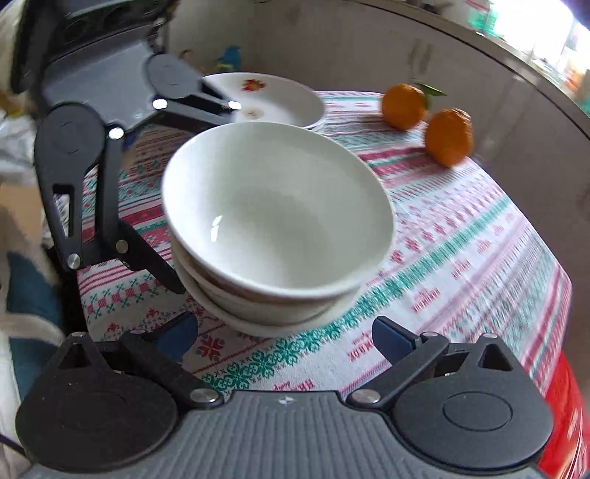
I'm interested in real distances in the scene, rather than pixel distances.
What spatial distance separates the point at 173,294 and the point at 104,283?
55 mm

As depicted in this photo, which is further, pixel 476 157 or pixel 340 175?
pixel 476 157

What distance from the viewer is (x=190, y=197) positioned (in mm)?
113

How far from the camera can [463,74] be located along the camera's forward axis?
66.7 cm

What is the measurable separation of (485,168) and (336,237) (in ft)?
3.278

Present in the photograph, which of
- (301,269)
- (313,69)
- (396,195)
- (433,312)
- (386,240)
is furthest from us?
(313,69)

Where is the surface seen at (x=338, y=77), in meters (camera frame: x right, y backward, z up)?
(0.264, -1.148, 0.869)

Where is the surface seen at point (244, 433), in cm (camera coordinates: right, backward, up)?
(-0.8, -4.4, -3.5)

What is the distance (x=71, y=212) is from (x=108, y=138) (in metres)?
0.045

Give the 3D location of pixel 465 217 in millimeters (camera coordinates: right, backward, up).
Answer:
(228, -293, 45)

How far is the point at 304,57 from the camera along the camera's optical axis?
1239 millimetres

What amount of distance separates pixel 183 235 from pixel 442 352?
99mm

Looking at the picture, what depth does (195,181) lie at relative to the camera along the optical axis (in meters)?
0.115

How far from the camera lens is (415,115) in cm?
35.9

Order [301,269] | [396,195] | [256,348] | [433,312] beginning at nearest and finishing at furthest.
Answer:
[301,269] → [256,348] → [433,312] → [396,195]

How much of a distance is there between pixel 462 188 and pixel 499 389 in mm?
373

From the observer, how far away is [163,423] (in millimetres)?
44

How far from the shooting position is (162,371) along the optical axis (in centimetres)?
6.6

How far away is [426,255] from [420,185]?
4.59 inches

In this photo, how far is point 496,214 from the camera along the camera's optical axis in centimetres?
31.8

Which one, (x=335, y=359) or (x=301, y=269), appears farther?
(x=335, y=359)

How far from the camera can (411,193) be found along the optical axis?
0.292m
